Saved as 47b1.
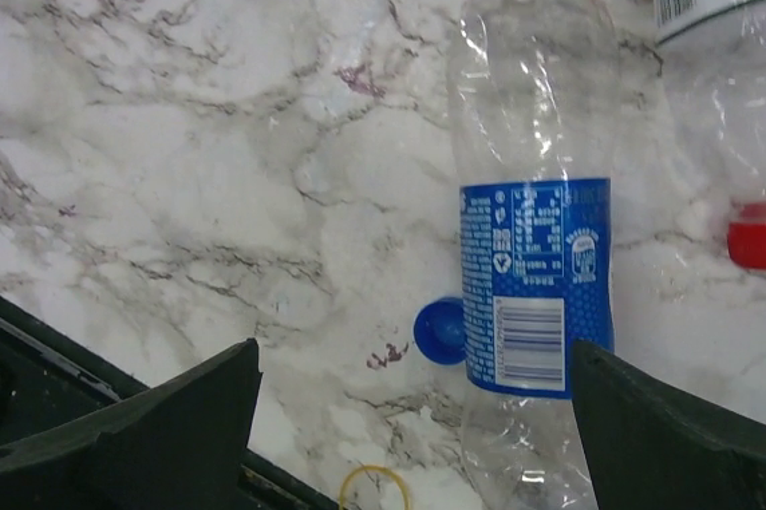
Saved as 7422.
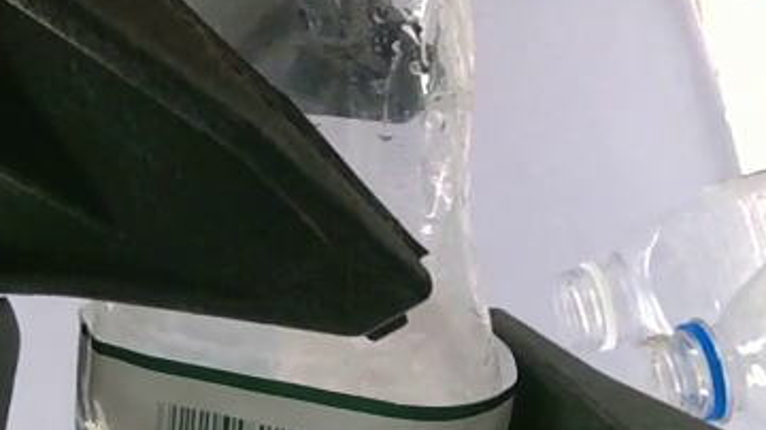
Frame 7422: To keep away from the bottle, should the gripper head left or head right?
Left
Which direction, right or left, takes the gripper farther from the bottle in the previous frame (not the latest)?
Left
